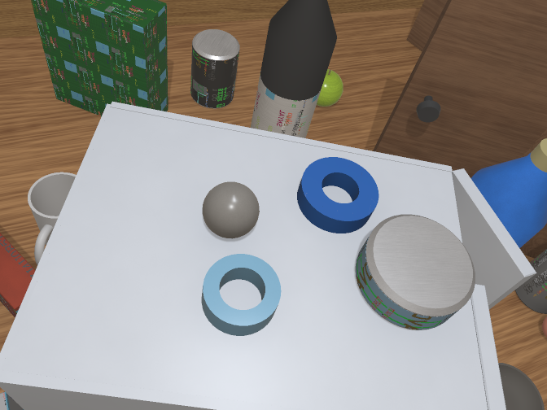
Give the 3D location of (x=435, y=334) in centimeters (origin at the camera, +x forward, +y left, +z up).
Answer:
(36.4, -12.1, -9.7)

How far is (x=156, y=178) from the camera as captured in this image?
15.90 inches

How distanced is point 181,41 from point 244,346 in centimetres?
73.1

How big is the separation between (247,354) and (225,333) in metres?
0.021

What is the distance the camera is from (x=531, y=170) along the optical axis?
0.463 m

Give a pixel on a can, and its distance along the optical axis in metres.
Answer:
[214, 67], 0.767 metres

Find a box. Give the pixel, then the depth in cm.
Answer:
(106, 51), 67.8 cm

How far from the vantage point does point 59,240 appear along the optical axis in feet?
1.179

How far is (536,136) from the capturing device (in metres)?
0.593

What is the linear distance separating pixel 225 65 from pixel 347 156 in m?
0.386

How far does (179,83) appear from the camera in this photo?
864 mm

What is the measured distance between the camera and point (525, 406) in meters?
0.623

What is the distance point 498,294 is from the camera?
1.449ft

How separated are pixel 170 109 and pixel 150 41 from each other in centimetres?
17.7

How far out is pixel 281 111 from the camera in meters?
0.678

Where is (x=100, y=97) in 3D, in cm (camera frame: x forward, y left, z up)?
(75.5, 26.2, 16.4)
